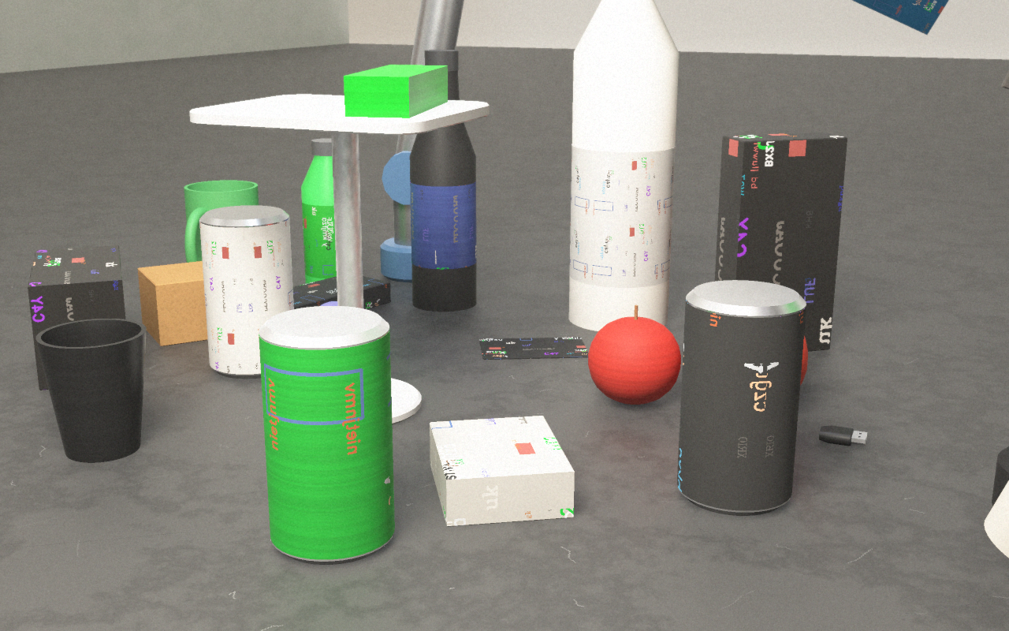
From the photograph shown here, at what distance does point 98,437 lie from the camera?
28.20 inches

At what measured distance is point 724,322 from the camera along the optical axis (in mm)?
622

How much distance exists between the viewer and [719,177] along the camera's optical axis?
1802mm

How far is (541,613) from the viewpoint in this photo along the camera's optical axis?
551 mm

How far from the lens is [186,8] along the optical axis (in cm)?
470.0

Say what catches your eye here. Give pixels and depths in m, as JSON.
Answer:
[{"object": "plug", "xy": [842, 435], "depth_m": 0.750}, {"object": "cup", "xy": [96, 386], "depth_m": 0.704}]

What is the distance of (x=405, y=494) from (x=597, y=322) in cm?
36.1

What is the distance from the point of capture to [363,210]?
1.530 meters

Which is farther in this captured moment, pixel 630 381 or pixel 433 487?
pixel 630 381

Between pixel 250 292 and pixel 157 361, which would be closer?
pixel 250 292

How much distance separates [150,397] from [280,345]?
0.311m

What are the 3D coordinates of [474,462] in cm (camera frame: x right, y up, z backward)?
(-1.7, -8.2, -65.1)

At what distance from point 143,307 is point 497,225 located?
21.41 inches

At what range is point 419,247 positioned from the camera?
105.0cm

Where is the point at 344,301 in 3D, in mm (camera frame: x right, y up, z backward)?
(-109, 9, -790)

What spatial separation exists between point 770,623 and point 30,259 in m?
0.979

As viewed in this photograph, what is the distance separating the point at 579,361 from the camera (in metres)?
0.920

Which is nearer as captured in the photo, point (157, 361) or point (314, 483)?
point (314, 483)
